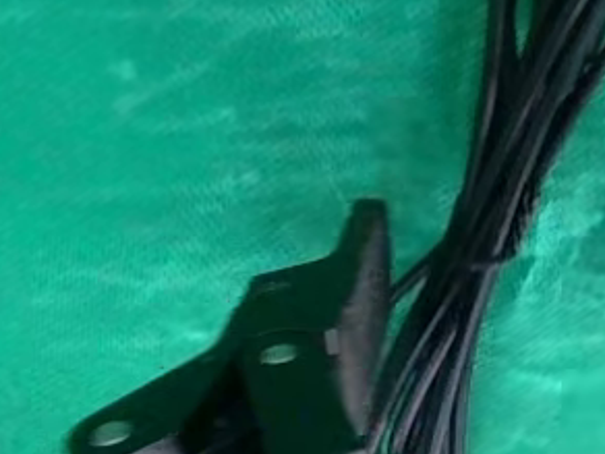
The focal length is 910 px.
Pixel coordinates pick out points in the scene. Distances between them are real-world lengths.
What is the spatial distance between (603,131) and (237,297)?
7.6cm

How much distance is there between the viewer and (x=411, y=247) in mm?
176

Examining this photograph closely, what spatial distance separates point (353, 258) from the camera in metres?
0.137

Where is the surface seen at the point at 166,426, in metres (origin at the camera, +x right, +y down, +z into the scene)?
(-0.015, 0.023, 0.110)

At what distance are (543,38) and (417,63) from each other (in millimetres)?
24

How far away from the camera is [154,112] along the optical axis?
0.554 feet

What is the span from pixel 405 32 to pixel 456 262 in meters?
0.044

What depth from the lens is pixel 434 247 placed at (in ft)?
0.575

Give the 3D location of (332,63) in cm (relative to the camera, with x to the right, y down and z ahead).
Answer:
(0.6, -2.9, 16.5)

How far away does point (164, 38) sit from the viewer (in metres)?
0.165

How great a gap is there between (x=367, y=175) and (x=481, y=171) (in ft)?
0.071

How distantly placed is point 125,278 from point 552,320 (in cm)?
8.1

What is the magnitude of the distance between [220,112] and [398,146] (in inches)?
1.27

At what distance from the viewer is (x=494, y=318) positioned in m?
0.176

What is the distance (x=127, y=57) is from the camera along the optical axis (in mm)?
166

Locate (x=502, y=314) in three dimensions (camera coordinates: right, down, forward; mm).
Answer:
(39, 17, 176)

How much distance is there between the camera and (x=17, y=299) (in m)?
0.180

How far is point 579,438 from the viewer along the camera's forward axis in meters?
0.182
